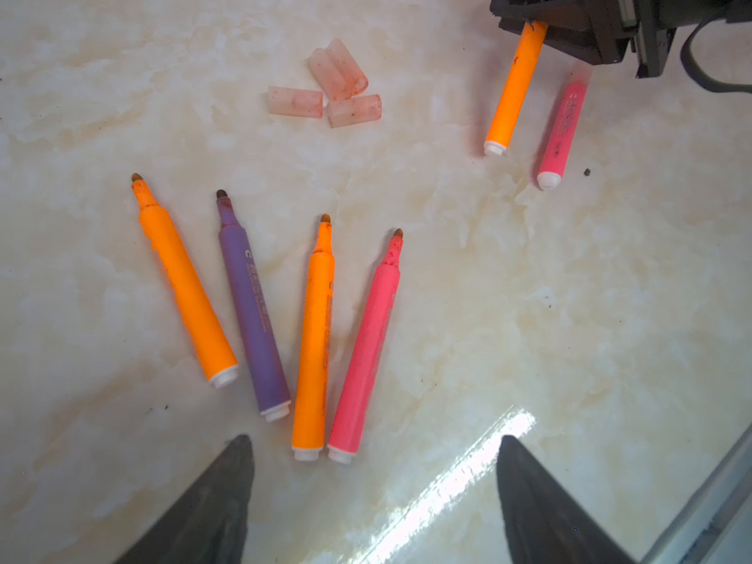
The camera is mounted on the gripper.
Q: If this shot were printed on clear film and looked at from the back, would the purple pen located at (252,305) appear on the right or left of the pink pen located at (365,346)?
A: right
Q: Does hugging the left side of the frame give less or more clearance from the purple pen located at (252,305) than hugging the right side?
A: less
